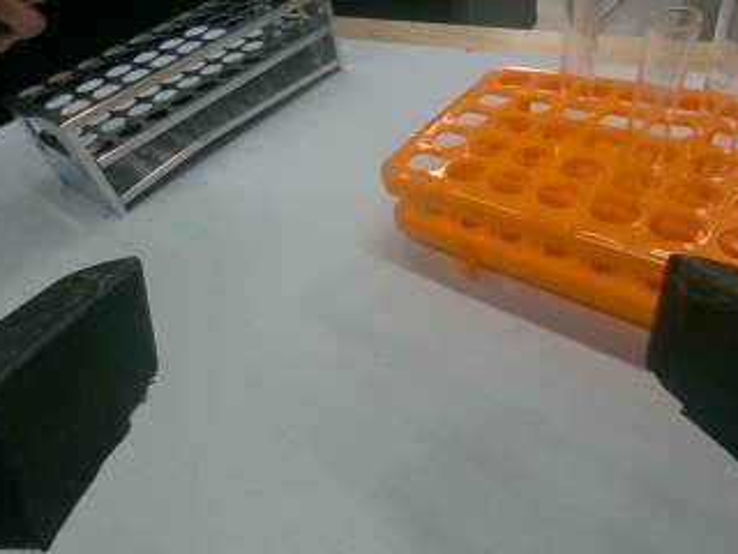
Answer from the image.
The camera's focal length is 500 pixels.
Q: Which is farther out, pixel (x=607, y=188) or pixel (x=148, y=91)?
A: Pixel (x=148, y=91).
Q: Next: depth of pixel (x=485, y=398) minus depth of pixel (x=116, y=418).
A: 12.8 centimetres.
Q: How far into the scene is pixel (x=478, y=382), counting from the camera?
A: 20.9 centimetres.
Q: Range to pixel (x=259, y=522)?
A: 18.3 centimetres.
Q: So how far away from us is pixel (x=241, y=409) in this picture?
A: 22.0 centimetres.
